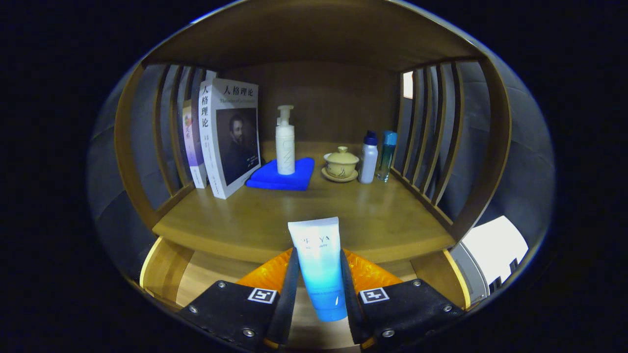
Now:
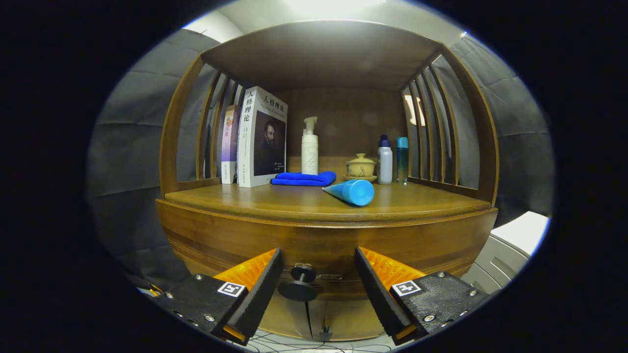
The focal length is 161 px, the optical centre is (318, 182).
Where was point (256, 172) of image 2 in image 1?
[228, 181]
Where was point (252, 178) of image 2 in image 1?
[226, 188]
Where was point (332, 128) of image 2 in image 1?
[313, 109]
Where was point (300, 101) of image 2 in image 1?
[273, 80]
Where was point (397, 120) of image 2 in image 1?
[390, 104]
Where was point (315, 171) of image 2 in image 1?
[291, 167]
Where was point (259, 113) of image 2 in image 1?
[219, 111]
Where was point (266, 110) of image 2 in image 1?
[229, 104]
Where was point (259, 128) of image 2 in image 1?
[223, 130]
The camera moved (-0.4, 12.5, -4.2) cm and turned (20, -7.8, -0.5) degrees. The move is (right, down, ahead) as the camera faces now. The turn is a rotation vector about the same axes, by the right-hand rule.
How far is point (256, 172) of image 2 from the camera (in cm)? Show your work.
Match in image 1: (228, 181)
Lens distortion: too large to triangulate
Depth by eye: about 33.7 cm
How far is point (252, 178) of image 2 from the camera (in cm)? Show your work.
Match in image 1: (226, 188)
Lens distortion: too large to triangulate
Depth by eye: about 32.6 cm
